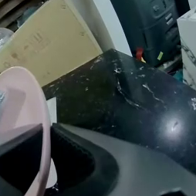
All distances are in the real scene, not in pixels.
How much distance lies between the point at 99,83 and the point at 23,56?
0.996 feet

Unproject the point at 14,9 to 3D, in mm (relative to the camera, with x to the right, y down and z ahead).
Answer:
(-1462, -1674, 1377)

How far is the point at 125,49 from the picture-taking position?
757 mm

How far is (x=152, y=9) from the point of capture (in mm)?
686

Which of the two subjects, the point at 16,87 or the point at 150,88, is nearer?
the point at 16,87

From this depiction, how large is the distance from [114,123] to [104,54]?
329 millimetres

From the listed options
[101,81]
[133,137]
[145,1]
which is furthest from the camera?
[145,1]

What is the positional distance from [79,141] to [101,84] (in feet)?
0.905

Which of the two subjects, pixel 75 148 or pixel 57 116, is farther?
pixel 57 116

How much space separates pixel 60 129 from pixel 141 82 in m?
0.243

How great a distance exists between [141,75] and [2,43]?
0.636 meters

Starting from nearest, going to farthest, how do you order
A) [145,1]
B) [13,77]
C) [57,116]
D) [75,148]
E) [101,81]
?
[75,148], [13,77], [57,116], [101,81], [145,1]

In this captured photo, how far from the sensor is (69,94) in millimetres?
373

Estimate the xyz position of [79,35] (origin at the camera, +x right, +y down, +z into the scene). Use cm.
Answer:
(-5.9, -23.4, 39.7)

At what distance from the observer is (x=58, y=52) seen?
40.9 centimetres

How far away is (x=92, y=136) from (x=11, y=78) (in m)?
0.145

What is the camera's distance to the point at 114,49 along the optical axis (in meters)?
0.478

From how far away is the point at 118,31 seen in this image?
672 mm

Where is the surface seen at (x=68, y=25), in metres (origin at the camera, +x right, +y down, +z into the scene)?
(-0.089, -0.255, 0.356)

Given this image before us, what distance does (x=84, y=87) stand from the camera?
37.0 cm

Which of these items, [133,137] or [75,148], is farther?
[133,137]

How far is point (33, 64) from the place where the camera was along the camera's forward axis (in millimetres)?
400

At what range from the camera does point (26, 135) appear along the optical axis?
0.078 metres
